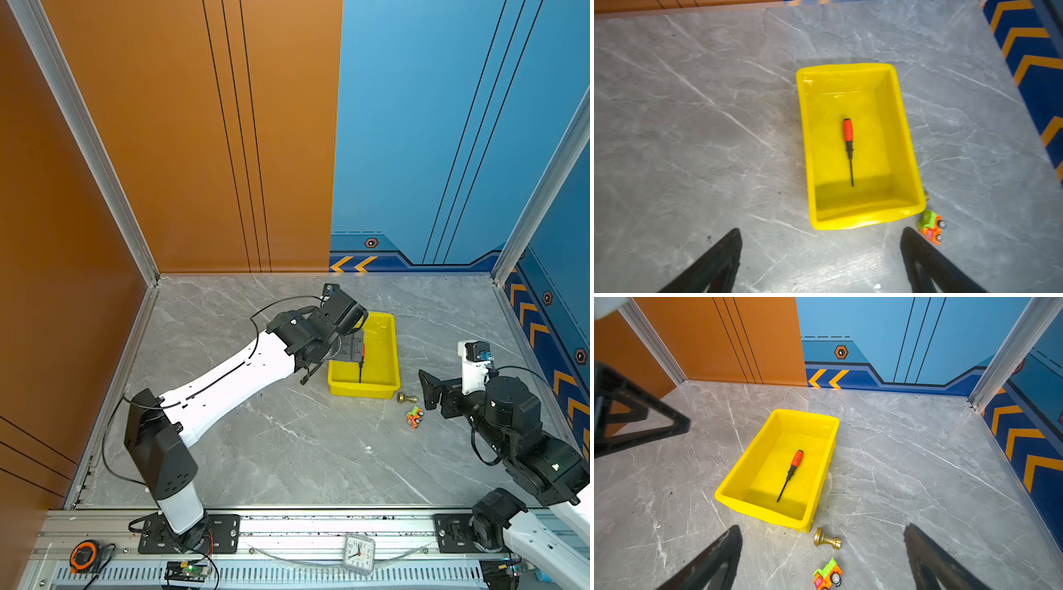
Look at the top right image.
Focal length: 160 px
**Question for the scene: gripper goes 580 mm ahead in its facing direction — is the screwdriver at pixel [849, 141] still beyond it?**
Nope.

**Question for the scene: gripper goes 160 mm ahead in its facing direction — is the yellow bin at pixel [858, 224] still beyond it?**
Nope.

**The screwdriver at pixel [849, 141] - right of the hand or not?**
Yep.

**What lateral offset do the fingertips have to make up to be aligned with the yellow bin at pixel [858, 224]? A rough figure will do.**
Roughly 5 cm right for the yellow bin at pixel [858, 224].

